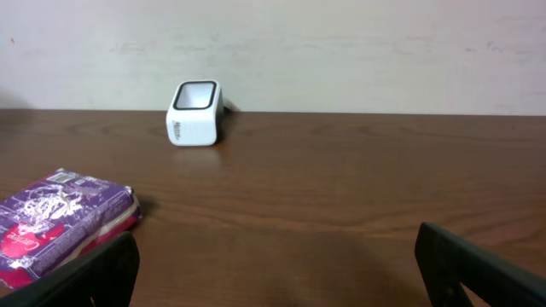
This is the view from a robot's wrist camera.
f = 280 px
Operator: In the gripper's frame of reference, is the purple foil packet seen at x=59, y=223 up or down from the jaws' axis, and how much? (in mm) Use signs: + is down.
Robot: 102
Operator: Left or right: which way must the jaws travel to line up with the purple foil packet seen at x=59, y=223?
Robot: left
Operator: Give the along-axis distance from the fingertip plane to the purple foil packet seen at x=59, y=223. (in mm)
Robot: 141
